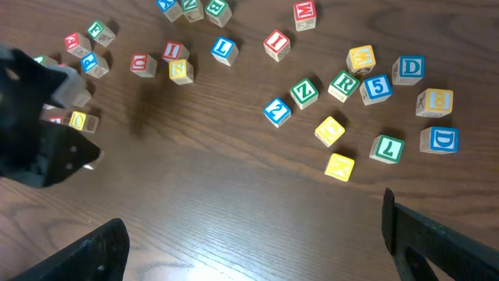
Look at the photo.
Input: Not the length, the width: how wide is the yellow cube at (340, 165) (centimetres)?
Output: 3.1cm
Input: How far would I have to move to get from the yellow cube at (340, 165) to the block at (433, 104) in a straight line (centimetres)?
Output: 14.2cm
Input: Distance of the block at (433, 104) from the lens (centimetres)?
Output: 32.6cm
